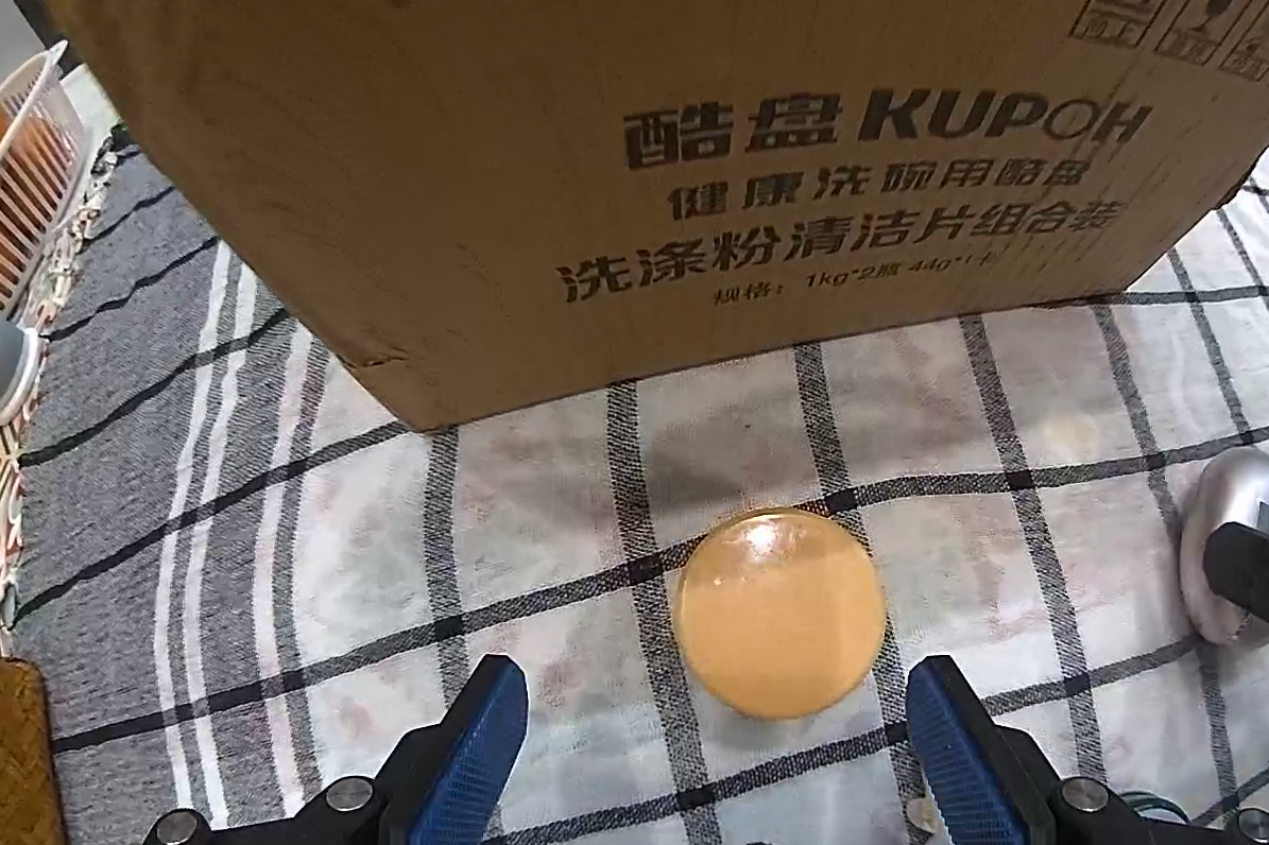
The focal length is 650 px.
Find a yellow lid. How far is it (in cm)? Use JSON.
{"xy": [778, 592], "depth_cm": 11.9}
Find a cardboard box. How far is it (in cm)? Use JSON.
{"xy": [554, 85], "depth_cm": 7.1}
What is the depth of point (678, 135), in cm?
8.6
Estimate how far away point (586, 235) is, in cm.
10.5
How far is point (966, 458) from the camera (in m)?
0.17
